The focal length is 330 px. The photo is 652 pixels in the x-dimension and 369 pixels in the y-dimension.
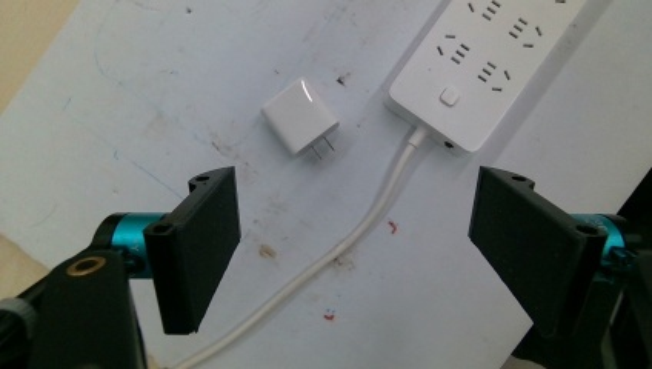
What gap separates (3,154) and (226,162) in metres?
0.21

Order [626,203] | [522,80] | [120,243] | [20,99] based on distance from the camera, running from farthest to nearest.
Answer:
[20,99] → [626,203] → [522,80] → [120,243]

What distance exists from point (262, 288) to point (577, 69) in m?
0.33

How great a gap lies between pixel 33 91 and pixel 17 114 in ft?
0.09

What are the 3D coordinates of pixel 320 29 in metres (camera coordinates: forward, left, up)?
(0.297, 0.005, 0.138)

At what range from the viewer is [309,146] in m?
0.28

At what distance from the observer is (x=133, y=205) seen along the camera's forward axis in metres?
0.30

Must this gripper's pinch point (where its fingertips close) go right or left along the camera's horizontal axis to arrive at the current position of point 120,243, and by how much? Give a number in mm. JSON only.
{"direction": "left", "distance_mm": 57}

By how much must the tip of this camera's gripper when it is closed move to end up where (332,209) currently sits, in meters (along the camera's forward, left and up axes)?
(0.180, 0.004, -0.015)

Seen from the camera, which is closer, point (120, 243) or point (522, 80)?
point (120, 243)

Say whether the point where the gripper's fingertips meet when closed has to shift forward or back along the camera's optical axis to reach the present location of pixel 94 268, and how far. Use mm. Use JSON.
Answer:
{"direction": "back", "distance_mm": 50}

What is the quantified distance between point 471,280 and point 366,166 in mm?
133

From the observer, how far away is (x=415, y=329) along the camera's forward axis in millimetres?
288

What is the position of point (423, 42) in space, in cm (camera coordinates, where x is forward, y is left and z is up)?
(26.4, -7.7, 11.3)

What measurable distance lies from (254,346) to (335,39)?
28.2 cm

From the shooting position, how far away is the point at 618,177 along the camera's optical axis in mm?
282

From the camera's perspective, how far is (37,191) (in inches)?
12.08

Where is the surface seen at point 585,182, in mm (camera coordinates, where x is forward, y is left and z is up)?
(283, -221, 2)

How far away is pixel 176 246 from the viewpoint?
2.79 inches

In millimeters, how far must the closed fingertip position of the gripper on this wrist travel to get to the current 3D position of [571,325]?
65

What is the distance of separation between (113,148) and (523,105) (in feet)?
1.21

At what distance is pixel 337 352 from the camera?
290 millimetres

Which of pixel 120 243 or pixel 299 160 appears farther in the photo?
pixel 299 160

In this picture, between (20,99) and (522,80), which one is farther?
(20,99)

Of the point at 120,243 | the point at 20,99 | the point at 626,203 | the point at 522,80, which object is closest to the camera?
the point at 120,243

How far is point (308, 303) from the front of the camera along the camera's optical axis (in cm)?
29.3

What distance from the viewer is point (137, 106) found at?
0.30 metres
